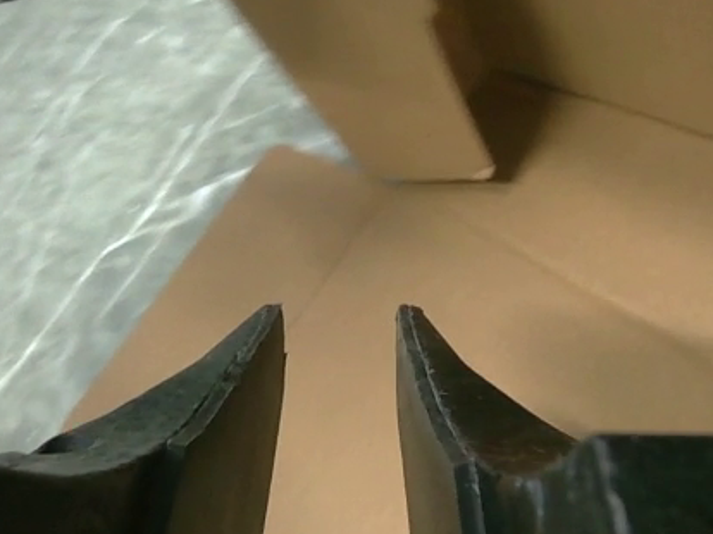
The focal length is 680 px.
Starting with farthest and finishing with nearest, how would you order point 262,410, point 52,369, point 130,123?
point 130,123, point 52,369, point 262,410

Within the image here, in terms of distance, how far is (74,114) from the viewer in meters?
0.412

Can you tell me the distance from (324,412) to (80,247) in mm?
191

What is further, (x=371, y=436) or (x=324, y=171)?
(x=324, y=171)

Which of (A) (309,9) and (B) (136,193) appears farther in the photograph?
(B) (136,193)

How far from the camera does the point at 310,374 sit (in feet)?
0.860

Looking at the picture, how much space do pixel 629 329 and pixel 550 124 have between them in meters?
0.080

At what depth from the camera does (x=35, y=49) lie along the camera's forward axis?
46.6 cm

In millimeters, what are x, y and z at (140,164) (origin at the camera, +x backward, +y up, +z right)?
(-362, 55, -116)

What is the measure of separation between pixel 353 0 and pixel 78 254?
23.9cm

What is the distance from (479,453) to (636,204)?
16.9cm

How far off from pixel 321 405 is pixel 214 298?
0.259 ft

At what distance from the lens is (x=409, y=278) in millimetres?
254

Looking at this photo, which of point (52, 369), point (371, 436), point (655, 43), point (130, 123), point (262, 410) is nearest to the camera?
point (262, 410)

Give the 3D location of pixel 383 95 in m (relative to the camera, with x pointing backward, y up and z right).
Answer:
(-0.221, 0.057, 0.009)

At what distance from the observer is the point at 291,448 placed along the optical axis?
0.837ft

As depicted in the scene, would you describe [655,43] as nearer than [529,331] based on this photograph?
Yes

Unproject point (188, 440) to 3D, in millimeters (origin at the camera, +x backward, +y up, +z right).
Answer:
(-78, -20, -19)

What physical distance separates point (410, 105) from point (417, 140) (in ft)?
0.053

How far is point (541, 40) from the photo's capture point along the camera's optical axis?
223mm

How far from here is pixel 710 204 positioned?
205mm

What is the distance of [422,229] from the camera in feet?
0.843

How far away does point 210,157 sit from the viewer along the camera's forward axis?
0.334 meters
